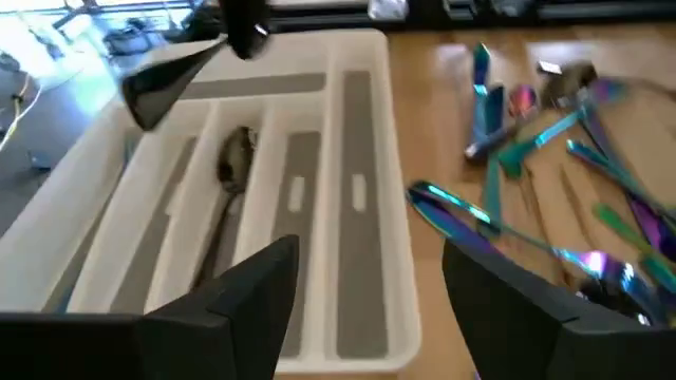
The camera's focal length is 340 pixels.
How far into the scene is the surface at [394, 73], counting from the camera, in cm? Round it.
45 centimeters.
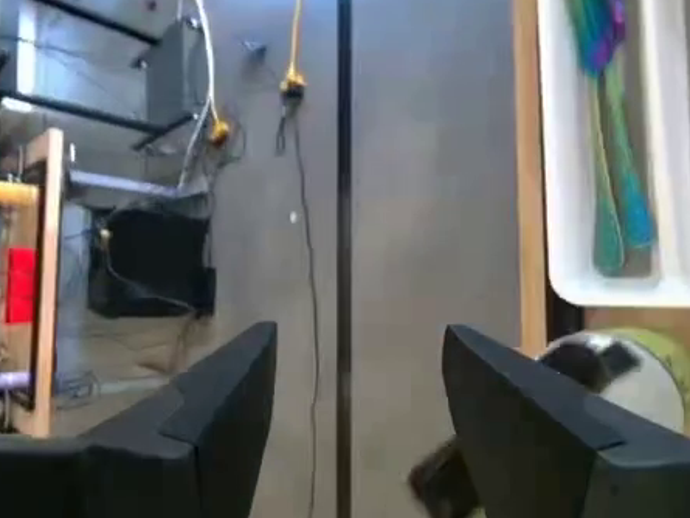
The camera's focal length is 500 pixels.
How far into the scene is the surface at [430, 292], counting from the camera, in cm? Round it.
159 centimeters.
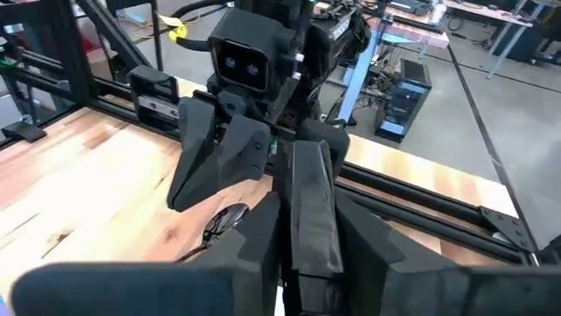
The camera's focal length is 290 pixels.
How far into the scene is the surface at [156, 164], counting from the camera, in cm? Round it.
43 centimeters.
